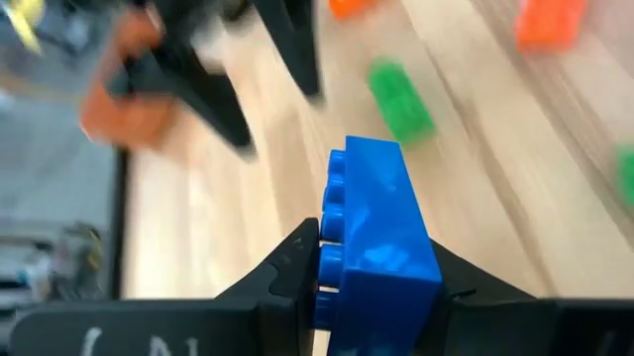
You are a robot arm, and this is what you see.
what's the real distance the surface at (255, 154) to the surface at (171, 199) 15.7 cm
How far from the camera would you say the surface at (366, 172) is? 9.7 cm
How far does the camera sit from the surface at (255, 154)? 36.4 cm
